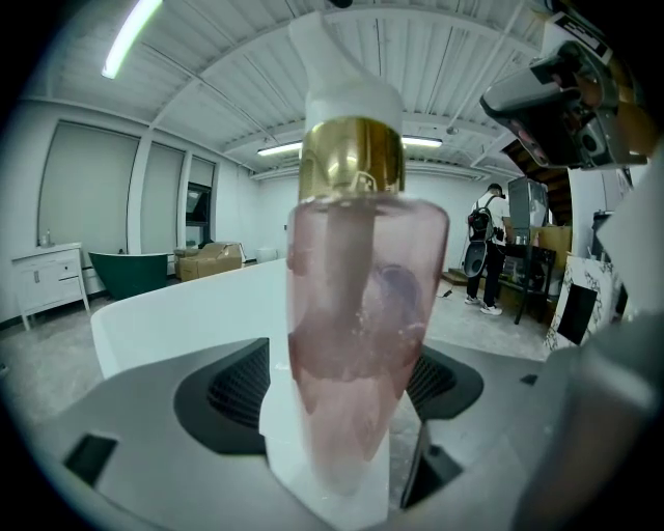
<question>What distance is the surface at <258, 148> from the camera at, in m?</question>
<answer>2.86 m</answer>
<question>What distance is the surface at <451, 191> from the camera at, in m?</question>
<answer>3.17 m</answer>
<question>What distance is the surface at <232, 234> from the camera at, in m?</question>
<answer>3.46 m</answer>
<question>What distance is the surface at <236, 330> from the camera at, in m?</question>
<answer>0.67 m</answer>
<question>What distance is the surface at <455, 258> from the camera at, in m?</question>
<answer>3.40 m</answer>
